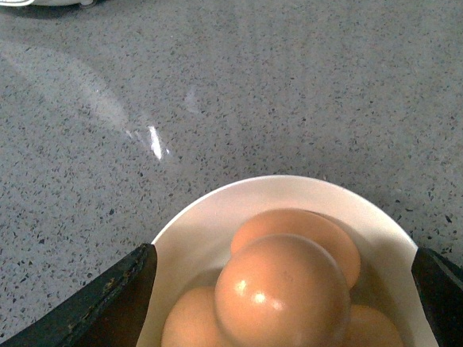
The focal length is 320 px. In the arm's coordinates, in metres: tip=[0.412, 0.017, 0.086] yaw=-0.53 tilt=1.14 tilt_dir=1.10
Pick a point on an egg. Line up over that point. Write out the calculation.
Egg: pixel (282, 304)
Spot straight below the gripper: (279, 256)
Offset right in the picture ≈ 0.001 m
Offset up in the picture ≈ -0.017 m
Picture right, in the arm's axes = (cos(yaw), sin(yaw)) = (cos(-0.53), sin(-0.53)) = (0.863, -0.506)
Picture up, in the arm's axes = (-sin(yaw), cos(yaw)) = (0.506, 0.863)
Move = offset right × picture right + offset up × picture up = 0.001 × (0.863, -0.506) + (-0.017) × (0.506, 0.863) = (-0.008, -0.015) m
Goal = tip + move = (0.412, 0.017) + (-0.008, -0.015) = (0.404, 0.002) m
Length of the move = √((-0.008)² + (-0.015)²) = 0.017 m
Lined up before moving (within 0.02 m)? 0.017 < 0.02, so yes
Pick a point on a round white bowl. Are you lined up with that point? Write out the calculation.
Round white bowl: pixel (191, 229)
Spot straight below the gripper: (279, 256)
Offset right in the picture ≈ -0.040 m
Offset up in the picture ≈ 0.024 m
Picture right, in the arm's axes = (cos(yaw), sin(yaw)) = (cos(-0.53), sin(-0.53)) = (0.863, -0.506)
Picture up, in the arm's axes = (-sin(yaw), cos(yaw)) = (0.506, 0.863)
Move = offset right × picture right + offset up × picture up = -0.040 × (0.863, -0.506) + 0.024 × (0.506, 0.863) = (-0.022, 0.041) m
Goal = tip + move = (0.412, 0.017) + (-0.022, 0.041) = (0.390, 0.058) m
Length of the move = √((-0.022)² + 0.041²) = 0.047 m
Lined up (within 0.02 m)? 0.047 ≥ 0.02, so no
